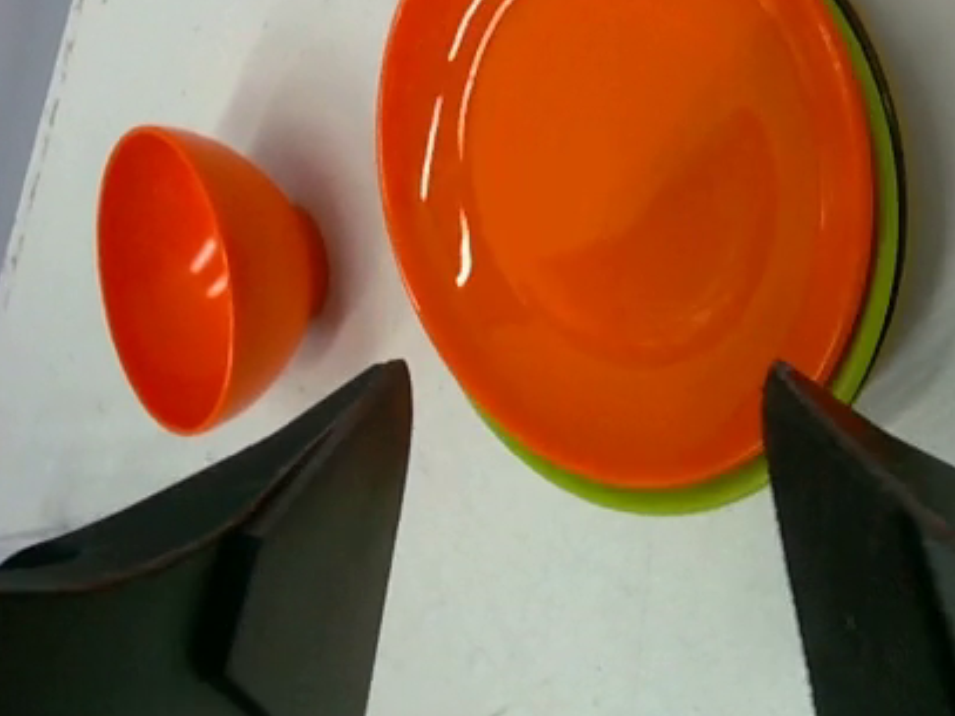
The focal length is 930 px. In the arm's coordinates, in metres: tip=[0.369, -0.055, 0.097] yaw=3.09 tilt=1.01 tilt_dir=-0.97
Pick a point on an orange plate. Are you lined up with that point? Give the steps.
Orange plate: at (625, 160)
Going straight down, the gripper lands at: (794, 300)
Error right in the picture ≈ -0.052 m
Error up in the picture ≈ 0.027 m
Picture right, in the arm's axes = (cos(yaw), sin(yaw)) = (cos(3.09), sin(3.09)) = (-0.999, 0.052)
Picture up, in the arm's axes = (-sin(yaw), cos(yaw)) = (-0.052, -0.999)
Move = error right · picture right + error up · picture up = -0.052 · (-0.999, 0.052) + 0.027 · (-0.052, -0.999) = (0.051, -0.030) m
Goal = tip + move = (0.369, -0.055) + (0.051, -0.030) = (0.420, -0.085) m
Distance to move = √(0.051² + (-0.030)²) = 0.059 m
Lined up (within 0.02 m)? 0.059 ≥ 0.02, so no
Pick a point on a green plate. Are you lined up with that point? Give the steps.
Green plate: at (651, 501)
Going straight down, the gripper lands at: (794, 300)
Error right in the picture ≈ -0.034 m
Error up in the picture ≈ -0.053 m
Picture right, in the arm's axes = (cos(yaw), sin(yaw)) = (cos(3.09), sin(3.09)) = (-0.999, 0.052)
Picture up, in the arm's axes = (-sin(yaw), cos(yaw)) = (-0.052, -0.999)
Move = error right · picture right + error up · picture up = -0.034 · (-0.999, 0.052) + (-0.053) · (-0.052, -0.999) = (0.037, 0.051) m
Goal = tip + move = (0.369, -0.055) + (0.037, 0.051) = (0.406, -0.004) m
Distance to move = √(0.037² + 0.051²) = 0.063 m
Lined up (within 0.02 m)? 0.063 ≥ 0.02, so no
